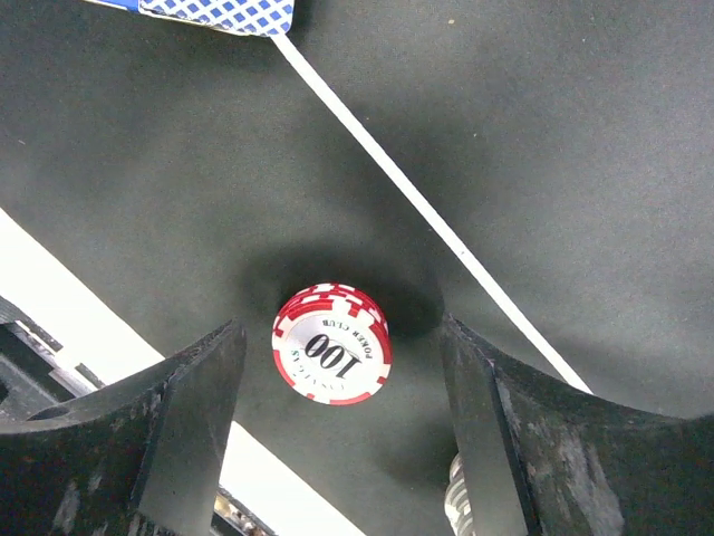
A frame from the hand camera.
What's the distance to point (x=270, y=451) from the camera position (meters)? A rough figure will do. 0.19 meters.
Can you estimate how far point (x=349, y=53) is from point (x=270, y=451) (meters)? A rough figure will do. 0.16 meters.
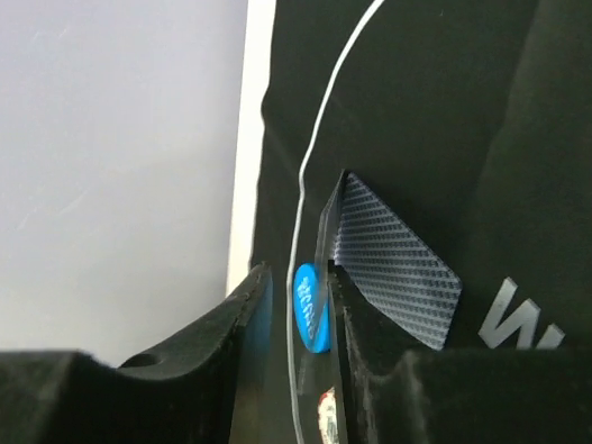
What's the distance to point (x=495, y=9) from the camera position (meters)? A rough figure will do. 0.11 meters.
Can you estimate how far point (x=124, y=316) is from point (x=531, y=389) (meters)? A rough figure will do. 0.62 meters.
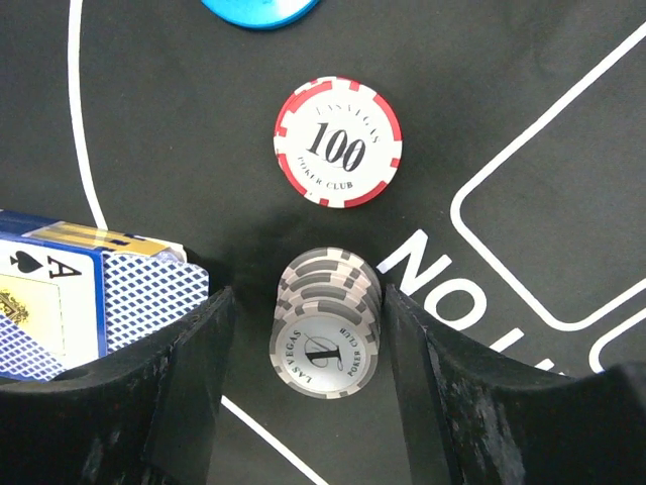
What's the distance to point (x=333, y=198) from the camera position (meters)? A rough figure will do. 0.13 meters.
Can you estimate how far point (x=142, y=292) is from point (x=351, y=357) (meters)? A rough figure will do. 0.08 meters.
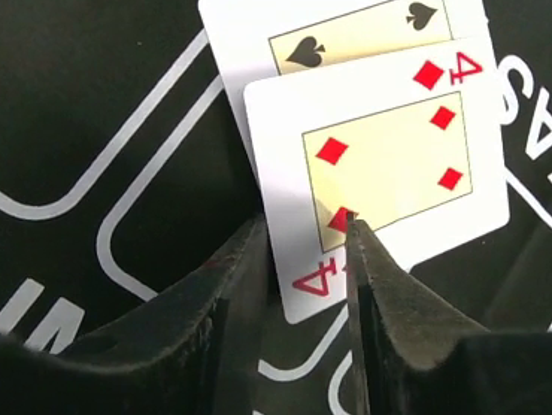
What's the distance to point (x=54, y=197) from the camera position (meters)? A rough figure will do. 0.14 meters.
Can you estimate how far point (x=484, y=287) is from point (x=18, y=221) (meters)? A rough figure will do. 0.14 meters.
